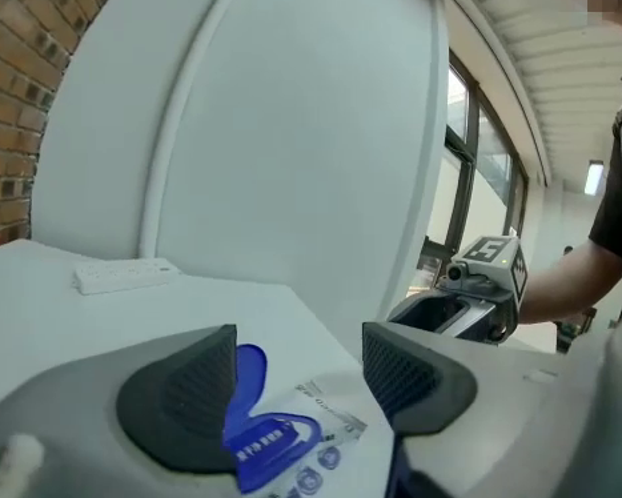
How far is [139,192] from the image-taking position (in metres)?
0.387

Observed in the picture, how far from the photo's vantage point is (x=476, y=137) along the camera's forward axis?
134.0 centimetres

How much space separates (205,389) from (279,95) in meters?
0.630

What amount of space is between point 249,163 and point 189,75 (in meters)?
0.285

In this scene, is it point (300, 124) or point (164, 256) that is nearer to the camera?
point (164, 256)

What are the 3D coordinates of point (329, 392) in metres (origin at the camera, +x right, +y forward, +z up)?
(0.029, 0.261, -0.205)

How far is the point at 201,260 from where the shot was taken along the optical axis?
0.509 metres

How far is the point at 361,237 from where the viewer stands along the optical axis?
71.4 centimetres

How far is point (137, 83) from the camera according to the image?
297 mm

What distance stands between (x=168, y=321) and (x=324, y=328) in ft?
1.022

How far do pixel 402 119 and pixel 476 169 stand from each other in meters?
1.462

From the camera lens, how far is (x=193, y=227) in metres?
0.477

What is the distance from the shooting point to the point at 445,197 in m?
1.422

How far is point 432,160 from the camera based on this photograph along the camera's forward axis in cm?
73.2

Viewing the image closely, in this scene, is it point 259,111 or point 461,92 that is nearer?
point 259,111

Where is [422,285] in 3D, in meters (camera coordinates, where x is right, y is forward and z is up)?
(0.938, 1.594, -0.322)

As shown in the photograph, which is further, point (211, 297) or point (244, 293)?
point (244, 293)

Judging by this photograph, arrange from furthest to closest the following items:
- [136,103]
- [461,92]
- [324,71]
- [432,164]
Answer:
[461,92] > [432,164] > [324,71] > [136,103]

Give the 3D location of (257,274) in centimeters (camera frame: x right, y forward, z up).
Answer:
(-15.8, 59.0, -8.0)

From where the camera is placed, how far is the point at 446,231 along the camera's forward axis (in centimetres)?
152.5

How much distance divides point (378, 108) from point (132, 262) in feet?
2.897

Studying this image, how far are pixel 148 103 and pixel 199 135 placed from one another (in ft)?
0.535

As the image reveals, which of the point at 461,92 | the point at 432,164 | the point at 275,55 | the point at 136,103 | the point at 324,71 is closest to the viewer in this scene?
the point at 136,103
